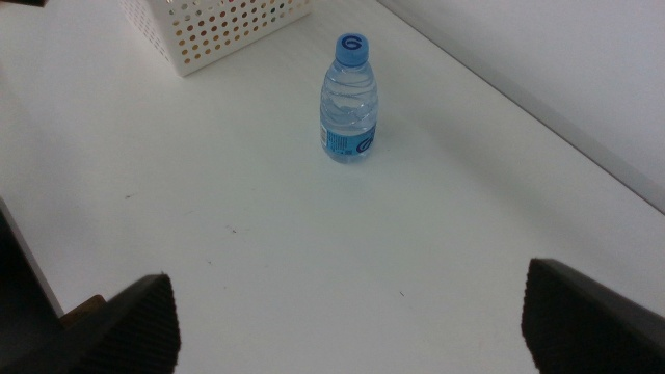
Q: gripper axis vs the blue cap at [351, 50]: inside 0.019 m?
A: No.
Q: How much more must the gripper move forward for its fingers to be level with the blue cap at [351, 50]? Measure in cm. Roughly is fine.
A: 37
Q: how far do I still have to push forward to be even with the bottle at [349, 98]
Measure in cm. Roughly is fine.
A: 39
